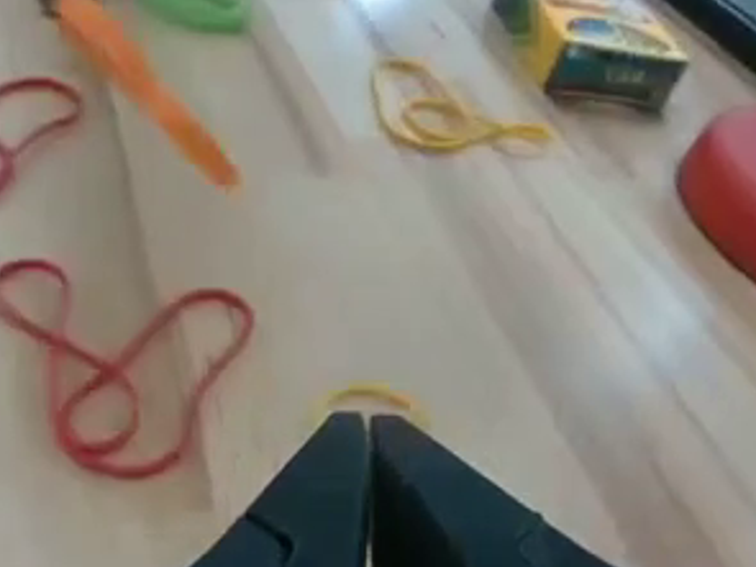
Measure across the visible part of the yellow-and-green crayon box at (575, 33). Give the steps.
Actual span ~ 10.0 cm
Opposite edges: (498, 19), (684, 54)
Apparent span = sqrt((684 - 498)**2 + (54 - 19)**2) = 189 px
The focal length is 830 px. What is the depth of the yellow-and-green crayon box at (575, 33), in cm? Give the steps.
Distance = focal length * actual span / apparent span = 830 * 10.0 / 189 = 43.9 cm
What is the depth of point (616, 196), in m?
0.361
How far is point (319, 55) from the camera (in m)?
0.397
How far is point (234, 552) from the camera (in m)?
0.067
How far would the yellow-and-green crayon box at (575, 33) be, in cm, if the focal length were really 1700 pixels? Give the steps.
Distance = focal length * actual span / apparent span = 1700 * 10.0 / 189 = 89.9 cm
